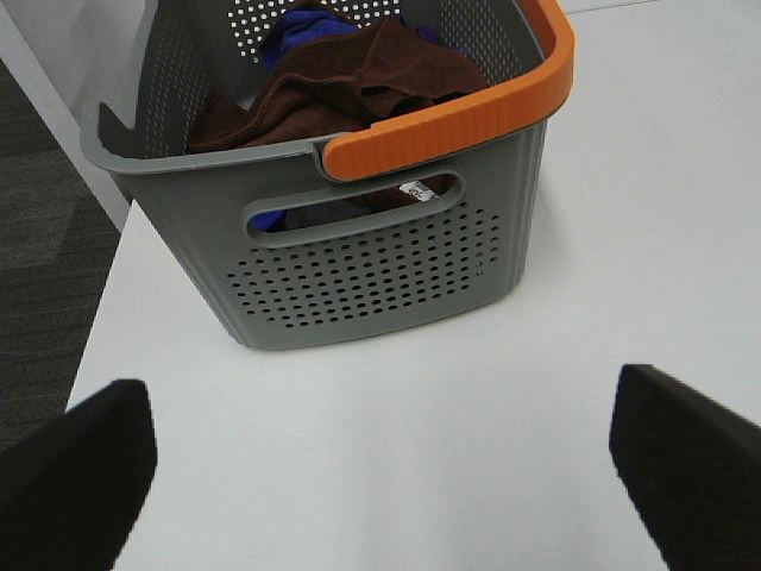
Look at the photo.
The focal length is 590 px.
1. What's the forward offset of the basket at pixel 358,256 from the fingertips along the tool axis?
Roughly 226 mm ahead of the tips.
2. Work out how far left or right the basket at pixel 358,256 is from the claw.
9 mm left, more or less.
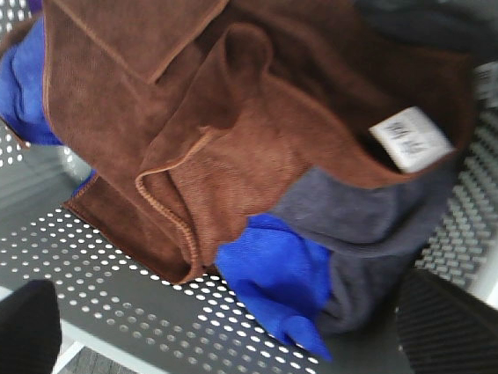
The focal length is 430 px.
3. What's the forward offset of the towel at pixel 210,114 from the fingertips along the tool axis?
Roughly 179 mm ahead of the tips.
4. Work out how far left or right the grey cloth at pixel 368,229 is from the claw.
94 mm right, more or less.
